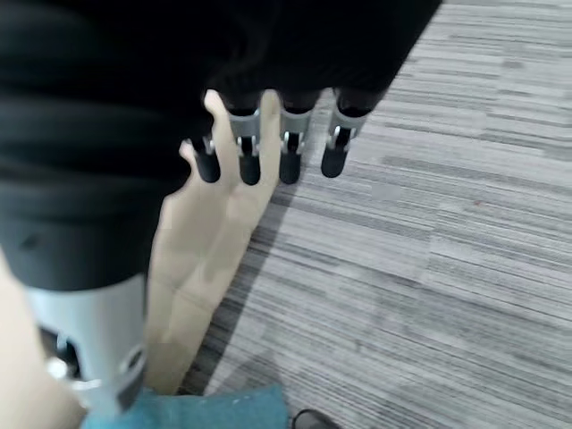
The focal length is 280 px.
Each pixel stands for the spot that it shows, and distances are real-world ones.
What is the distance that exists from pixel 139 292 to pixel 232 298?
0.587m

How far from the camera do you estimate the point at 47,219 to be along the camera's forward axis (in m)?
0.050

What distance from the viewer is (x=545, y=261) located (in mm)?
537

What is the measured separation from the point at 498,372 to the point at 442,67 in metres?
0.787

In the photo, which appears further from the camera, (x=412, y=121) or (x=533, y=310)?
(x=412, y=121)

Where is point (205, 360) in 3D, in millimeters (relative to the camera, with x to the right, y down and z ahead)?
(-140, 276, 589)

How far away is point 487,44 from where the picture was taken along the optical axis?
0.813 metres

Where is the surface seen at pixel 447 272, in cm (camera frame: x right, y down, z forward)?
(34.7, 8.7, 56.4)

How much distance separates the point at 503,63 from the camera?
767 millimetres

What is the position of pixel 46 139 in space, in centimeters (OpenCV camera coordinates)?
(-3.8, -1.5, 4.7)

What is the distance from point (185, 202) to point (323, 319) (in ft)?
1.161

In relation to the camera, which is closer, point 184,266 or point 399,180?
point 184,266

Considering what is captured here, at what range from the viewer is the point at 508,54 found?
77.8 cm

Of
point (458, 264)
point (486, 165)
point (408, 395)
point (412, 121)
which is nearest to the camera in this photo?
point (408, 395)

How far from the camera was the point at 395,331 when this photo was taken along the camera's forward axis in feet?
1.763

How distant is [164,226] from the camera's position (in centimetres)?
47.4

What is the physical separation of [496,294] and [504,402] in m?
0.181

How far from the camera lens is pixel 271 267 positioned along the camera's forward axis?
646 millimetres

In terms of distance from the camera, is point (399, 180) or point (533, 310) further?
point (399, 180)

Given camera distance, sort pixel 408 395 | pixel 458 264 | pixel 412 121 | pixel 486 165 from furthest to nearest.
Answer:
pixel 412 121 > pixel 486 165 > pixel 458 264 > pixel 408 395

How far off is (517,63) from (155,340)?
111.8 centimetres

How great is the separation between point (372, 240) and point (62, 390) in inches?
22.77

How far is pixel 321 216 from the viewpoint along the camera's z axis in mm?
677
